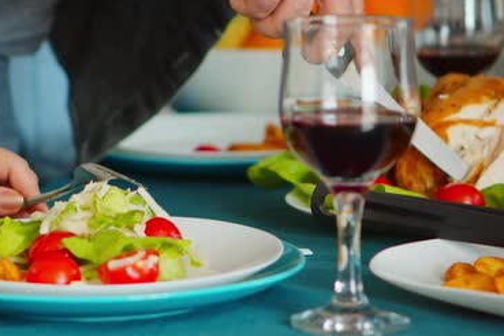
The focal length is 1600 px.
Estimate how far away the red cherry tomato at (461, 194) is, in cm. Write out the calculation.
Edge pixels: (437, 195), (484, 200)
True span: about 3.9 cm
Span in pixels = sqrt((484 - 437)^2 + (200 - 195)^2) = 47 px
Distance = focal length * true span / span in pixels = 1600 * 3.9 / 47 = 132.8 cm
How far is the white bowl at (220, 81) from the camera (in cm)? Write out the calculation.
Edge pixels: (172, 101), (278, 105)
True span: about 15.5 cm
Span in pixels = sqrt((278 - 172)^2 + (105 - 101)^2) = 106 px
Distance = focal length * true span / span in pixels = 1600 * 15.5 / 106 = 234.0 cm
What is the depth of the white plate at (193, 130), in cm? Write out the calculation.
Edge pixels: (114, 148), (276, 152)
True span: about 20.2 cm
Span in pixels = sqrt((276 - 114)^2 + (152 - 148)^2) = 162 px
Distance = focal length * true span / span in pixels = 1600 * 20.2 / 162 = 199.5 cm
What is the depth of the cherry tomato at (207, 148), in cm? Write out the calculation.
Edge pixels: (194, 149), (221, 149)
True span: about 3.0 cm
Span in pixels = 221 - 194 = 27 px
Distance = focal length * true span / span in pixels = 1600 * 3.0 / 27 = 177.8 cm
